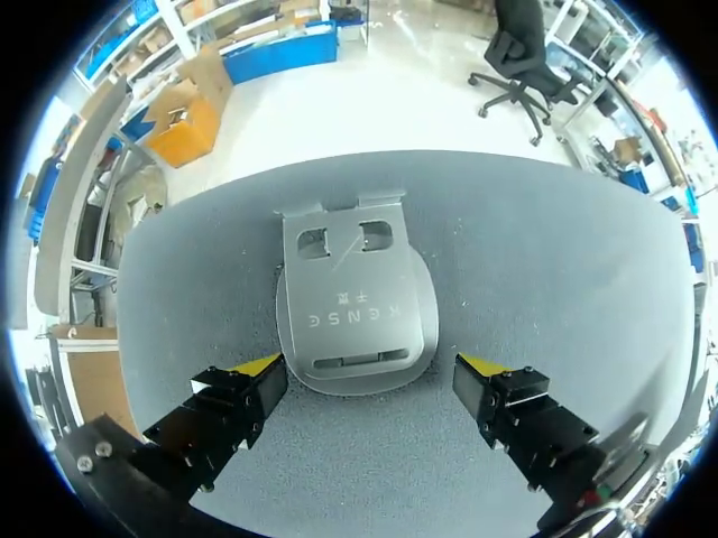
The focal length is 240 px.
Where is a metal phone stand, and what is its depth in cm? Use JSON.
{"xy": [356, 296], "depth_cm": 10.6}
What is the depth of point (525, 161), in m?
0.144
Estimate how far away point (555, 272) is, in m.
0.129
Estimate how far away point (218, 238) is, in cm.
13.1
